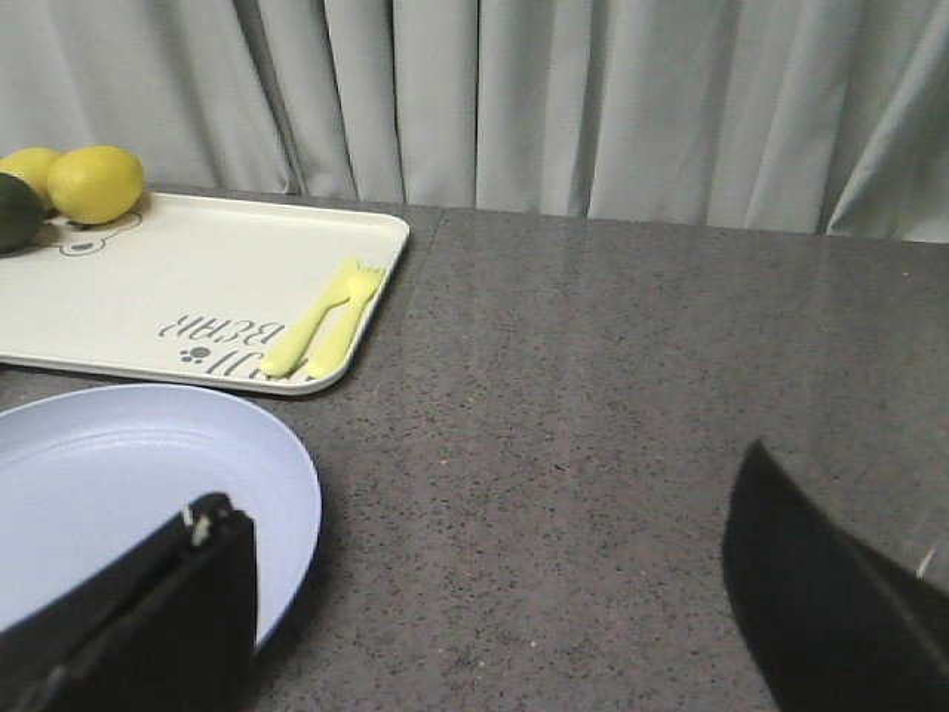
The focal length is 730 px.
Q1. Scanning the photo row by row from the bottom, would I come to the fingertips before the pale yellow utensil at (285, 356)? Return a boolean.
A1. True

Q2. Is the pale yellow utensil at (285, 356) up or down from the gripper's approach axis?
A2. Down

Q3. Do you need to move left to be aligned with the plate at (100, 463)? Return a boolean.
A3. True

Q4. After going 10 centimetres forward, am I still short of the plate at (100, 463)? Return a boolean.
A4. True

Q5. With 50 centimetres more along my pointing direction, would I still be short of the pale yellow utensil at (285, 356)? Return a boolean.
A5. False

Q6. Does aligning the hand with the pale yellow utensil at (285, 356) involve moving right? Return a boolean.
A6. False

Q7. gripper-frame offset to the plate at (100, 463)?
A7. 21.2 centimetres left, 14.0 centimetres down, 26.3 centimetres forward

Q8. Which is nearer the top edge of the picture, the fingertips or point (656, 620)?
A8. The fingertips

